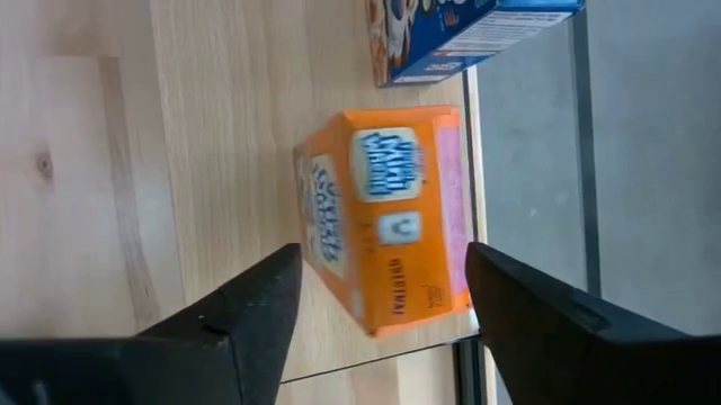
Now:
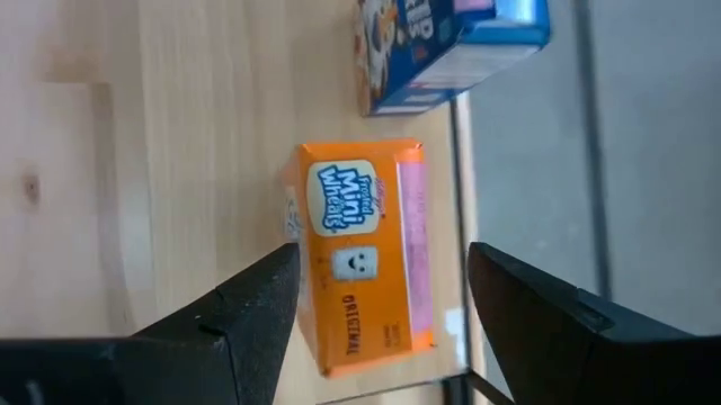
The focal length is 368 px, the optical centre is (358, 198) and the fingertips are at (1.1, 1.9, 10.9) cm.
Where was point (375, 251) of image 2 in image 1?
[417, 215]
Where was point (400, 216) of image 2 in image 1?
[440, 182]
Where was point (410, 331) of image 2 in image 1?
[451, 292]
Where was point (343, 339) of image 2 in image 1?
[388, 300]
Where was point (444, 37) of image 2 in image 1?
[479, 3]
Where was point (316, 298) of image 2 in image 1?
[361, 262]
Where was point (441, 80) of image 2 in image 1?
[465, 48]
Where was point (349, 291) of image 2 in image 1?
[395, 255]
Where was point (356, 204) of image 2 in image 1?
[399, 170]
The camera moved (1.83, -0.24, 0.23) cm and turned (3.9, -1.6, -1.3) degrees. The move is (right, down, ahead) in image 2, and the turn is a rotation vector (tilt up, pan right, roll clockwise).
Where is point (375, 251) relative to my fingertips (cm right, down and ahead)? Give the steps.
Same point in image 1: (417, 215)
Lens distortion: small
With the camera's turn undone = (417, 215) rotated by (-3.9, 1.6, 1.3) degrees = (427, 242)
Shift in x = 427 - 375 = 52 px
Pixels from centre = 427 - 358 = 69 px
Depth = (focal length * move right - pixels from centre * move ahead) / shift = (368 * 1.83 - 69 * 0.23) / 52 = (673.44 - 15.87) / 52 = 657.57 / 52 = 12.6 cm
Right of the camera = (x - centre x) * depth / focal length = (375 - 358) * 12.6 / 368 = 0.6 cm
Down from the camera = (y - centre y) * depth / focal length = (251 - 198) * 12.6 / 368 = 1.8 cm
From the fingertips = (right, down, depth) - fingertips = (0.6, 1.8, 12.6) - (1.1, 1.9, 10.9) = (-0.5, -0.1, 1.7) cm
If I closed now, would that point be between the fingertips? no
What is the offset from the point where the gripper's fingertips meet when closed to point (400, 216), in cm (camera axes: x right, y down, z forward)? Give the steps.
Same point in image 1: (440, 182)
Lens distortion: small
With the camera's turn undone = (440, 182) rotated by (-3.9, 1.6, 1.3) degrees = (451, 209)
Shift in x = 451 - 400 = 51 px
Pixels from centre = 451 - 358 = 93 px
Depth = (focal length * move right - pixels from centre * move ahead) / shift = (368 * 1.83 - 93 * 0.23) / 51 = (673.44 - 21.39) / 51 = 652.05 / 51 = 12.8 cm
Right of the camera = (x - centre x) * depth / focal length = (400 - 358) * 12.8 / 368 = 1.5 cm
Down from the camera = (y - centre y) * depth / focal length = (216 - 198) * 12.8 / 368 = 0.6 cm
From the fingertips = (right, down, depth) - fingertips = (1.5, 0.6, 12.8) - (1.1, 1.9, 10.9) = (0.4, -1.3, 1.9) cm
If I closed now, would that point be between the fingertips? no
